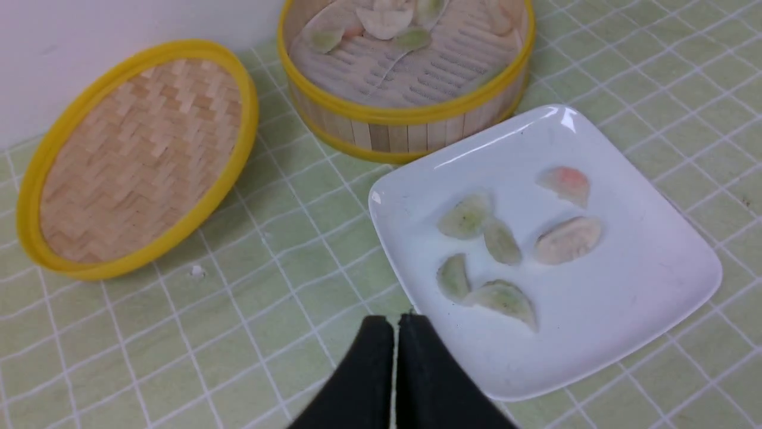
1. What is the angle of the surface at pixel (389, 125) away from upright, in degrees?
1
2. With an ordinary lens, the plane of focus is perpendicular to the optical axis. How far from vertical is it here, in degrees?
57
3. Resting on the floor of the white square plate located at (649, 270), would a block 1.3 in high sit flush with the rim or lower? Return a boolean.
False
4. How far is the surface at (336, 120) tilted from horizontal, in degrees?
89
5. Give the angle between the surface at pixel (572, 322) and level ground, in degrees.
2
